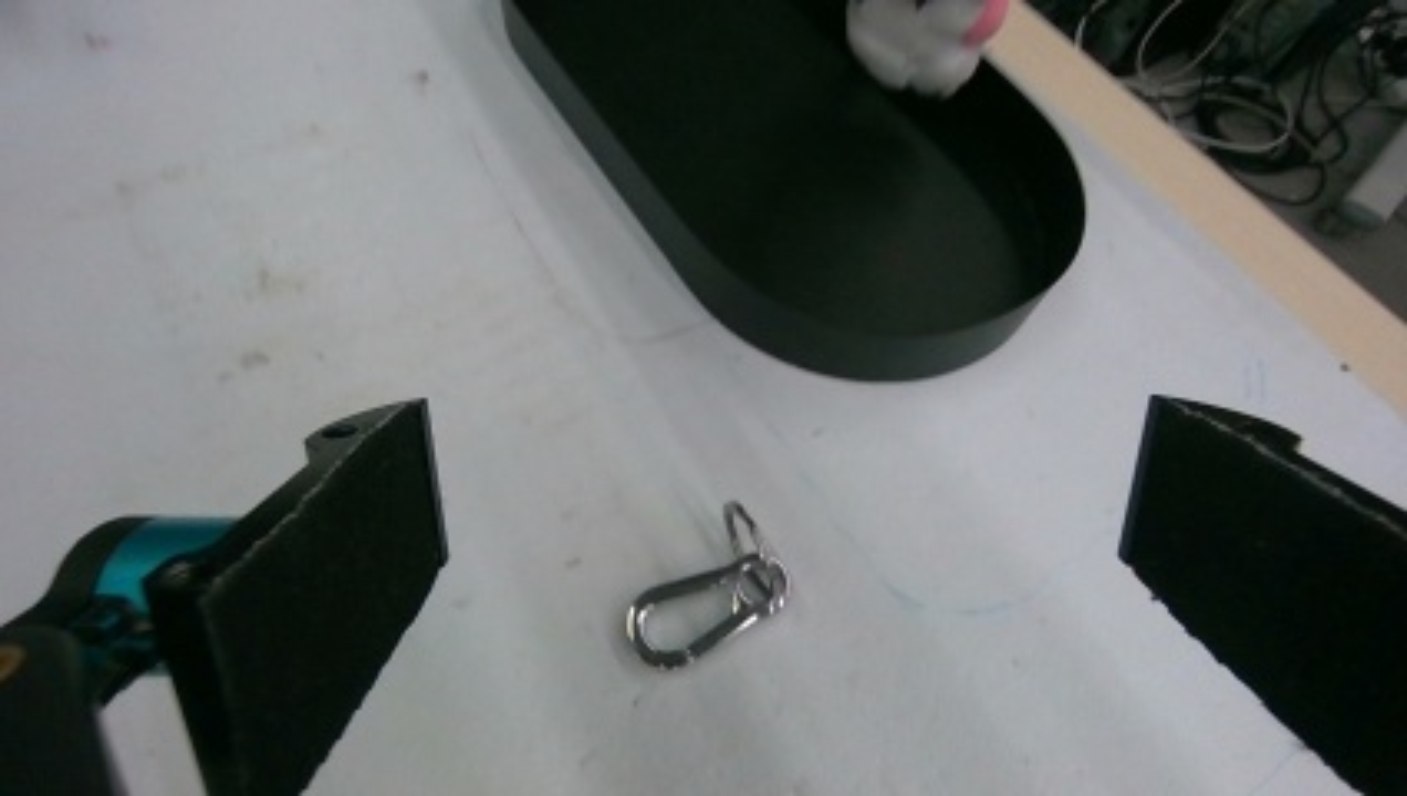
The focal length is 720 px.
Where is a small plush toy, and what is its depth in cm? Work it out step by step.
Pixel: (917, 38)
Edge pixels: (854, 48), (980, 48)
Apparent size = 980 − 854 = 126 px
Actual size ≈ 4.5 cm
Depth = focal length × actual size ÷ apparent size = 720 × 4.5 ÷ 126 = 25.7 cm
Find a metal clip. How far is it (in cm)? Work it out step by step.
Pixel: (754, 575)
Edge pixels: (647, 663), (764, 546)
Apparent size = √((764 − 647)² + (663 − 546)²) = 165 px
Actual size ≈ 4.7 cm
Depth = focal length × actual size ÷ apparent size = 720 × 4.7 ÷ 165 = 20.5 cm
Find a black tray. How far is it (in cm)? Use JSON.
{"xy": [861, 213], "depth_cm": 28.5}
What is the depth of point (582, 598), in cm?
20.7
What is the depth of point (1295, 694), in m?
0.067
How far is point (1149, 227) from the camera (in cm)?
29.7
